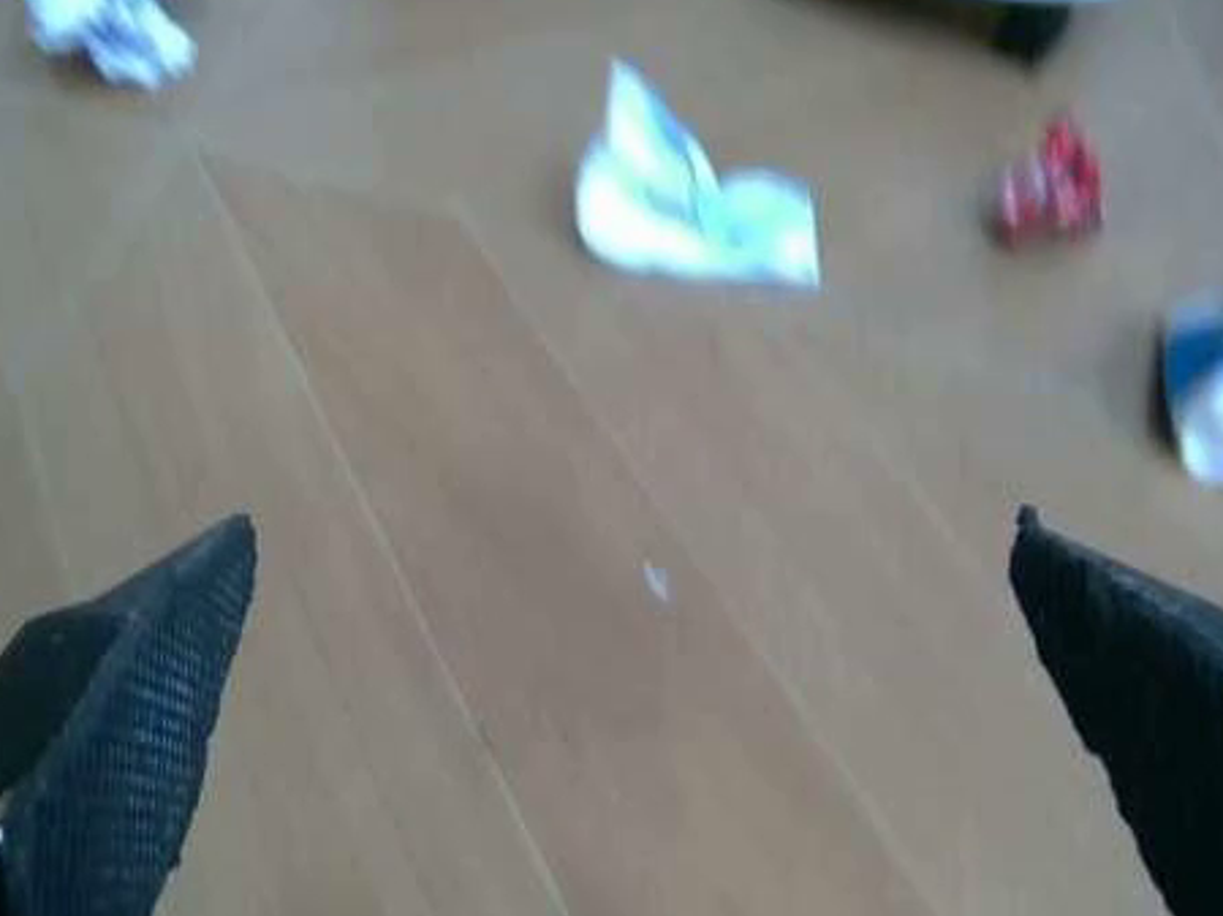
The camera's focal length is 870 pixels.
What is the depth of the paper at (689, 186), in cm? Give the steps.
Physical size ≈ 16.2 cm
Edges: (584, 153), (815, 226)
Size in pixels = sqrt((815 - 584)^2 + (226 - 153)^2) = 242 px
Depth = focal length * physical size / size in pixels = 870 * 16.2 / 242 = 58.2 cm
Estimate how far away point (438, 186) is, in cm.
61.2
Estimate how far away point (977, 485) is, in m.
0.507
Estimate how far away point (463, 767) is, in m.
0.390
